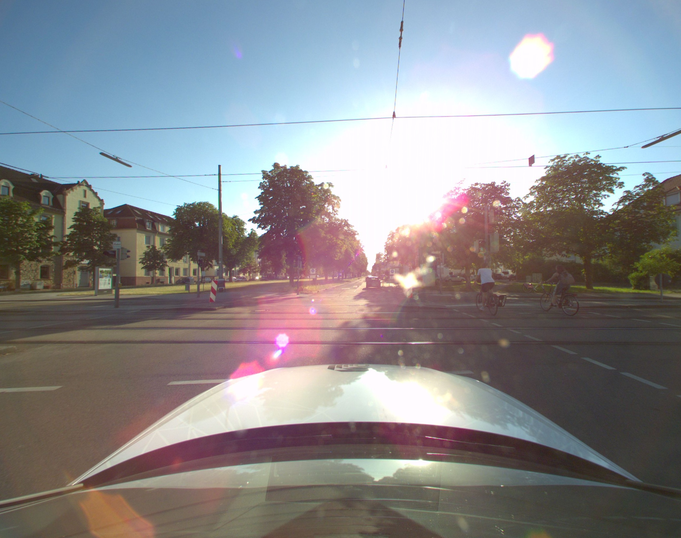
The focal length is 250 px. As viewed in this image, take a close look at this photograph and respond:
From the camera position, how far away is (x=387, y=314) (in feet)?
30.5

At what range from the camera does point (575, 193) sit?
68.8 ft

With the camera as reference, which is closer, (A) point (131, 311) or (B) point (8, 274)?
(A) point (131, 311)

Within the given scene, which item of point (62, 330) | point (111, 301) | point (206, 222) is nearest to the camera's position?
point (62, 330)

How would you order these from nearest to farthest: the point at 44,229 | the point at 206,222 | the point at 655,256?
the point at 655,256 < the point at 44,229 < the point at 206,222

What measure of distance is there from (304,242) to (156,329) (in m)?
18.5

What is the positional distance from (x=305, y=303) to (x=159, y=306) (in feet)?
23.3

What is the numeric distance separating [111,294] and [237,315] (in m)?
20.5

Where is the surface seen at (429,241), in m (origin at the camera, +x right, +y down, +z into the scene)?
(7.89, -2.40, 23.86)

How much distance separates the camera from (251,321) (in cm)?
807

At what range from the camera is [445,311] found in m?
10.0

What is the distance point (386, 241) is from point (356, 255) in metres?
25.9

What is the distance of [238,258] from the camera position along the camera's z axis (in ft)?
190

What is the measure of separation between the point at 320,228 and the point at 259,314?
769 inches

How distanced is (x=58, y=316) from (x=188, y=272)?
2462 inches

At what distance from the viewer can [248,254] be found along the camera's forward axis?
60148 mm

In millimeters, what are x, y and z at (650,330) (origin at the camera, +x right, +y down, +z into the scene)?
(7413, 1521, 6193)

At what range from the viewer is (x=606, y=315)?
8627 millimetres

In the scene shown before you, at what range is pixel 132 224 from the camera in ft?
167

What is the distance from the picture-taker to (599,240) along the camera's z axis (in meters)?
18.4

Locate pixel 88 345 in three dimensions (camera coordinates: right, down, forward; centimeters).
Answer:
(-552, 164, 548)

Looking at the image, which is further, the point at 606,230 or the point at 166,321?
the point at 606,230

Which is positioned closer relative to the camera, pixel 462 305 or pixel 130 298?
pixel 462 305
